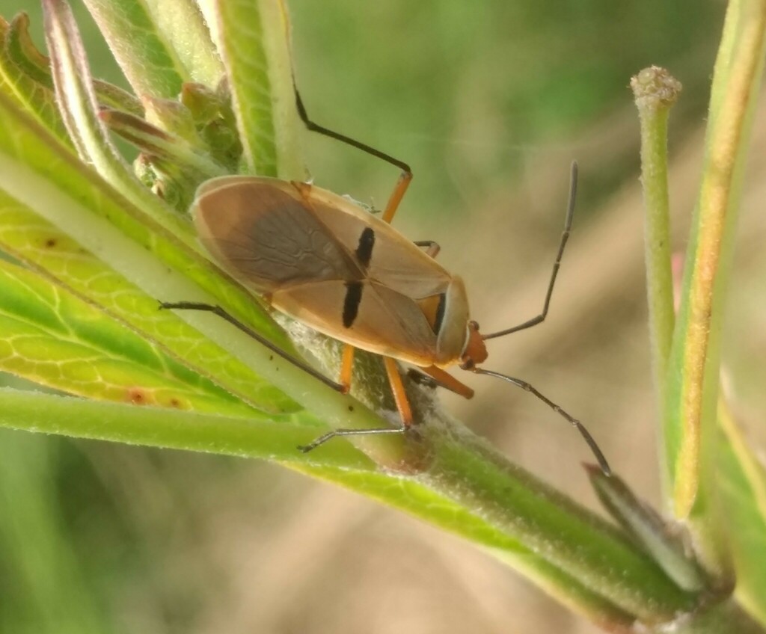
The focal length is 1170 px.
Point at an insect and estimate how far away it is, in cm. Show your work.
Pixel: (354, 279)
Endpoints: (198, 191), (609, 469)
Size in the image = √((609 - 198)² + (469 - 191)²) = 496 px
Physical size ≈ 2.4 cm
Depth = focal length · physical size / size in the image = 1170 · 2.4 / 496 = 5.7 cm
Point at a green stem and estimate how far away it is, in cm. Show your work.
Pixel: (656, 209)
Endpoints: (653, 66), (660, 398)
Size in the image = √((660 - 653)² + (398 - 66)²) = 332 px
Physical size ≈ 1.2 cm
Depth = focal length · physical size / size in the image = 1170 · 1.2 / 332 = 4.2 cm
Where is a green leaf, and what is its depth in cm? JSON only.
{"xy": [650, 531], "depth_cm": 4.5}
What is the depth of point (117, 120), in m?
0.04
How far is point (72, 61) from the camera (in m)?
0.04
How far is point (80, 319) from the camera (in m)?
0.04
